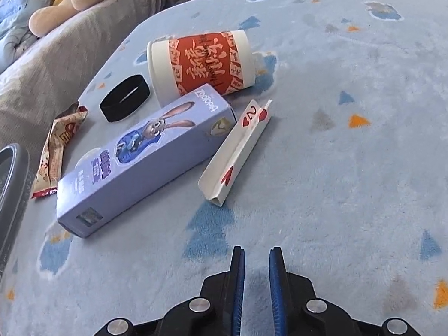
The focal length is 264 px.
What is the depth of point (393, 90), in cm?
19.2
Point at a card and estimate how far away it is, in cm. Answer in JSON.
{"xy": [238, 148], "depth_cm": 17.4}
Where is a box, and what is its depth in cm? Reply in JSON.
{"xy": [143, 163], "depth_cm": 16.1}
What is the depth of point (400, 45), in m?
0.23
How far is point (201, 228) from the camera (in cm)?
15.9
